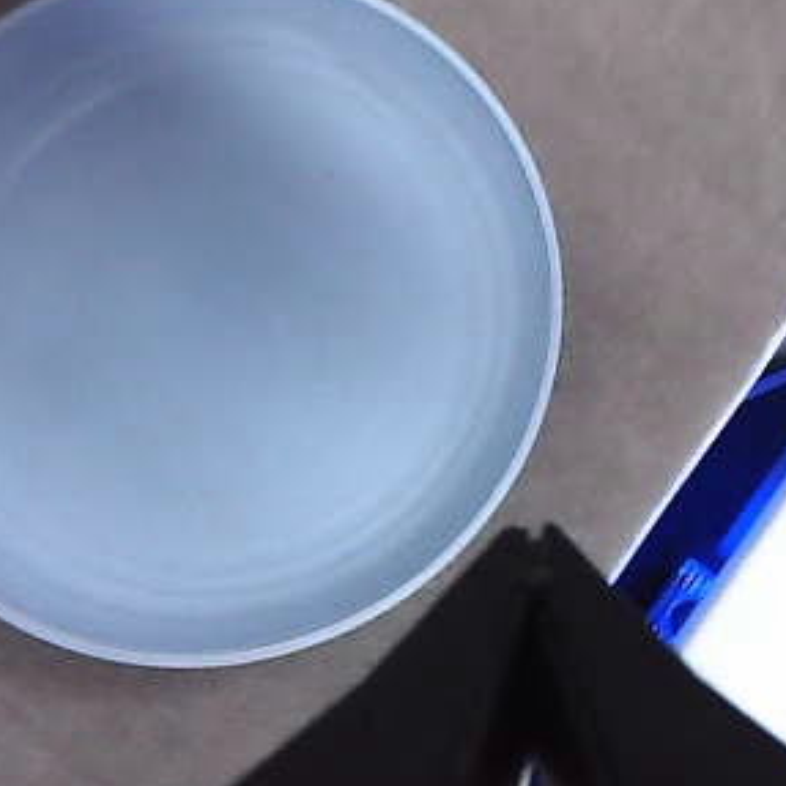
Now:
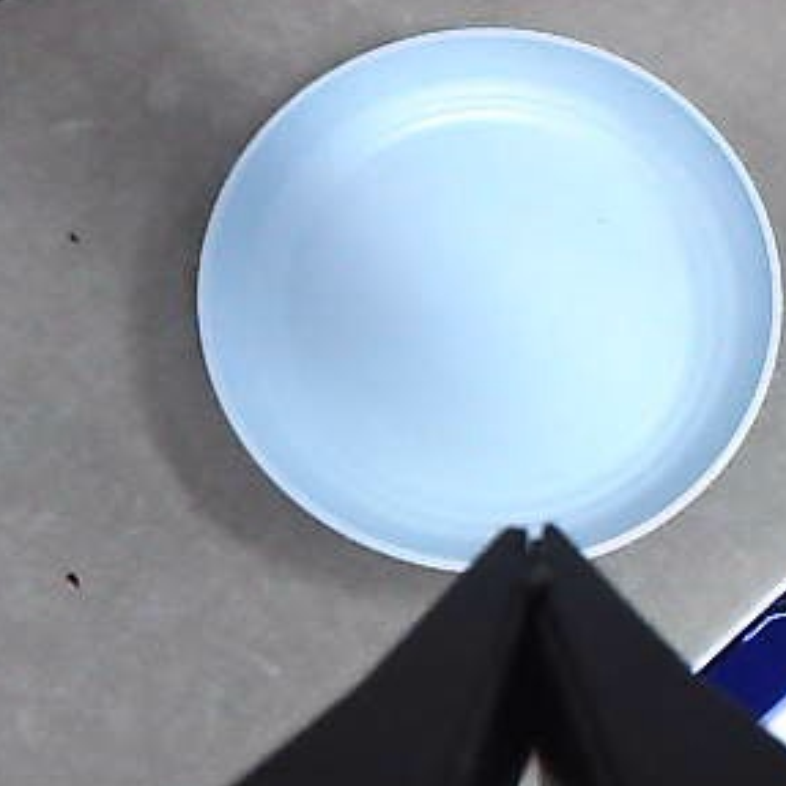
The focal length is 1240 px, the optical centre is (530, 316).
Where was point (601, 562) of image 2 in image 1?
[417, 584]
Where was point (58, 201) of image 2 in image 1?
out of view
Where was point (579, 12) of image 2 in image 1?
out of view
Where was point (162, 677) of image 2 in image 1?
out of view
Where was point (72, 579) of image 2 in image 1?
out of view
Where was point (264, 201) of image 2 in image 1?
out of view
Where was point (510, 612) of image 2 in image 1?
on the gripper
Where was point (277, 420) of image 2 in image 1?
out of view
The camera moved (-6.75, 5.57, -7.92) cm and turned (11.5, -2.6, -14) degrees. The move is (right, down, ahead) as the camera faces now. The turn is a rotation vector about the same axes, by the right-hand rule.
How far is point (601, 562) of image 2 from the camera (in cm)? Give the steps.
Same point in image 1: (417, 584)
Lens distortion: small
Without the rotation = (417, 584) rotated by (-11.5, 2.6, 14) degrees = (371, 824)
Shift in y = 824 − 562 = 262 px
Pixels from centre = 824 − 316 = 508 px
Depth = (focal length × move down − pixels from centre × move ahead) / shift = (1240 × 5.57 − 508 × (-7.92)) / 262 = (6906.8 − (-4023.36)) / 262 = 10930.16 / 262 = 41.7 cm
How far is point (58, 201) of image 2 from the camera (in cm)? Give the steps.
Same point in image 1: out of view, so can't triangulate
Depth by eye ≈ 45.4 cm
